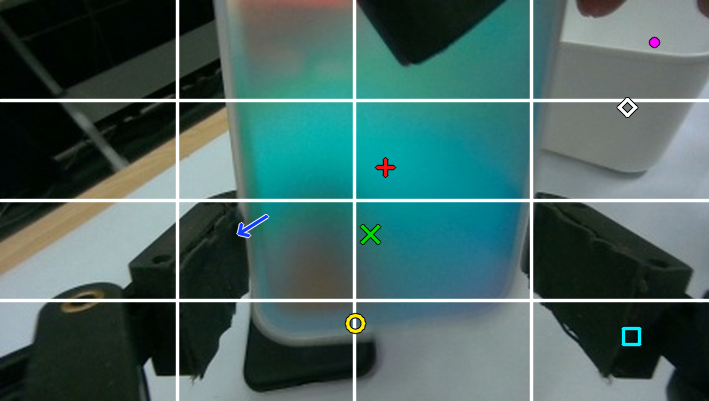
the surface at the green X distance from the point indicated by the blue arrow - 1.3 inches
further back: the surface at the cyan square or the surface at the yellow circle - the surface at the yellow circle
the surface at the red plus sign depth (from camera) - 3.4 inches
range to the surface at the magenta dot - 10.7 inches
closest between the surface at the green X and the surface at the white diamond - the surface at the green X
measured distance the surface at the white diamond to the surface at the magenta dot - 3.4 inches
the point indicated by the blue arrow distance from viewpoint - 3.5 inches
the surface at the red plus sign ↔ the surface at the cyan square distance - 2.3 inches
